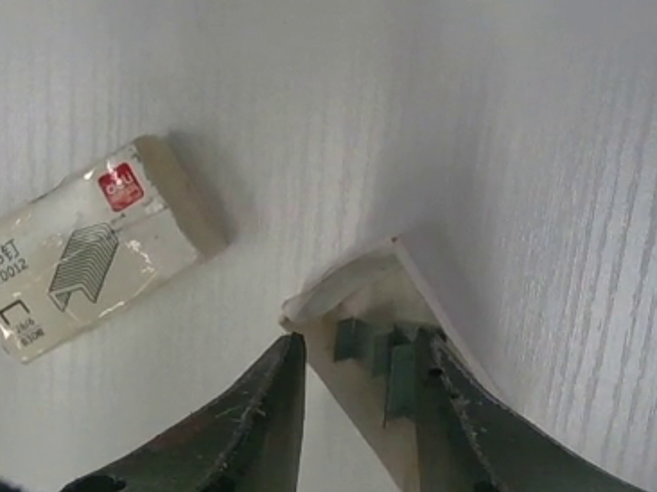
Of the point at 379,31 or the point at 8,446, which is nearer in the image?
the point at 379,31

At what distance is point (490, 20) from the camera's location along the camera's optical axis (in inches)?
5.85

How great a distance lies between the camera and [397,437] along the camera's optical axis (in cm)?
16.2

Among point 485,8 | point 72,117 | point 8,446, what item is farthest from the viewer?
point 8,446

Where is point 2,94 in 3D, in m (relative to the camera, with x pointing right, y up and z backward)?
(-0.078, 0.037, -0.175)

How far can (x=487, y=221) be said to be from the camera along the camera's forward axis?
0.156 metres

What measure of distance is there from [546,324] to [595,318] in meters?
0.011

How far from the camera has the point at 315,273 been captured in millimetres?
167

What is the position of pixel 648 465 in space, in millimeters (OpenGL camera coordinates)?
(75, -52, -159)

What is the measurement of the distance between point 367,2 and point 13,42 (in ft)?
0.280

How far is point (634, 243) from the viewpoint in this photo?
0.150 m

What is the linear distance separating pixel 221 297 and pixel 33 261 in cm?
4.3

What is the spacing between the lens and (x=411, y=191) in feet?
0.520

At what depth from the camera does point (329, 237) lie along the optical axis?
0.165m

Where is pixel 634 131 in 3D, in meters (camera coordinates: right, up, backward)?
(0.066, 0.024, -0.147)

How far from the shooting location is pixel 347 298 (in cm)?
16.1

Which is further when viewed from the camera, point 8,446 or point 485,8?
point 8,446

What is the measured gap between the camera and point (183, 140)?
0.550 ft

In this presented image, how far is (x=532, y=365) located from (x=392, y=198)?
0.050 m

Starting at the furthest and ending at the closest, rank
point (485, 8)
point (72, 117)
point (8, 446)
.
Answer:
1. point (8, 446)
2. point (72, 117)
3. point (485, 8)

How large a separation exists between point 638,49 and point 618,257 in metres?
0.045

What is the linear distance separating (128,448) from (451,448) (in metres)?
0.123
